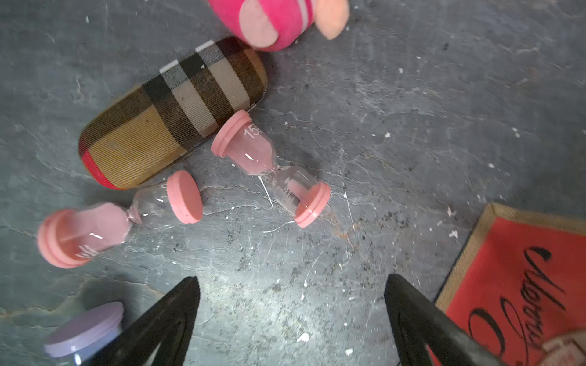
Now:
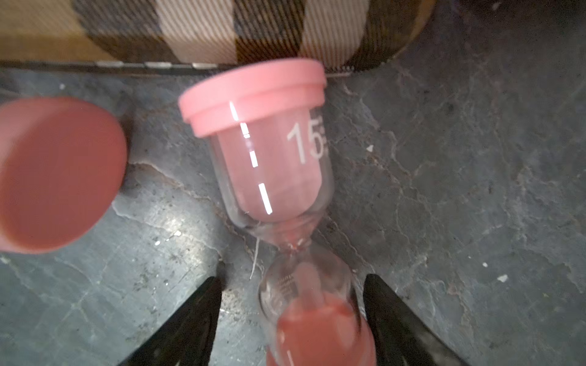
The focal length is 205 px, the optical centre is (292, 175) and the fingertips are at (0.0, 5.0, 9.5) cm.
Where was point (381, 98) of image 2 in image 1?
[277, 102]
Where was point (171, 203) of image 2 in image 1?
[223, 197]
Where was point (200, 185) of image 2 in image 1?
[230, 182]
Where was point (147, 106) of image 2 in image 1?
[195, 165]
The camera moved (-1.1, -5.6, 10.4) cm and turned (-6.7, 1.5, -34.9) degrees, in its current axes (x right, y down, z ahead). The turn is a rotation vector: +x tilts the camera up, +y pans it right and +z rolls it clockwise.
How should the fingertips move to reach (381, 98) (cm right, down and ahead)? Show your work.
Same point in image 1: (277, 102)
Lens distortion: small, but non-square pixels can throw off triangulation
Depth ≈ 9.1 cm
Right of the camera ≈ 3.9 cm
Down from the camera ≈ -3.2 cm
Offset = (right, down, depth) − fingertips = (3.9, -3.2, 9.1) − (0.0, 5.0, 9.5) = (3.9, -8.2, -0.4) cm
Is that point where the fingertips would close? no
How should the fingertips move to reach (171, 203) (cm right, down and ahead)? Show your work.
Same point in image 1: (223, 197)
Lens distortion: small
Without the rotation = (223, 197) rotated by (6.7, -1.5, 34.9) degrees = (224, 129)
Disparity in y = 129 − 203 = -74 px
Pixels from centre = 129 − 175 = -46 px
Depth = (focal length × move down − pixels from centre × move ahead) / disparity = (205 × (-5.6) − (-46) × 10.4) / (-74) = (-1148 − (-478.4)) / (-74) = -669.6 / (-74) = 9.0 cm
Right of the camera = (x − centre x) × depth / focal length = (171 − 292) × 9.0 / 205 = -5.3 cm
Down from the camera = (y − centre y) × depth / focal length = (203 − 175) × 9.0 / 205 = 1.2 cm
Offset = (right, down, depth) − fingertips = (-5.3, 1.2, 9.0) − (0.0, 5.0, 9.5) = (-5.3, -3.8, -0.5) cm
Is that point where the fingertips would close? no
